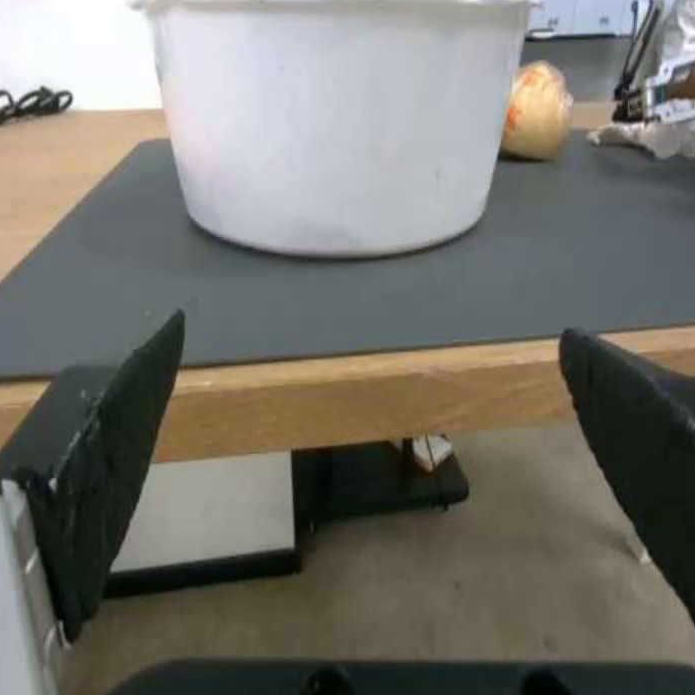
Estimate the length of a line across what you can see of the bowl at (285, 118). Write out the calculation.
True span: about 16.9 cm
Edge pixels: (166, 118), (504, 118)
Apparent span = 504 - 166 = 338 px
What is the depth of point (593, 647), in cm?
95.4
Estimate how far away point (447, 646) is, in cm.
95.8
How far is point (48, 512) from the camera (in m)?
0.073
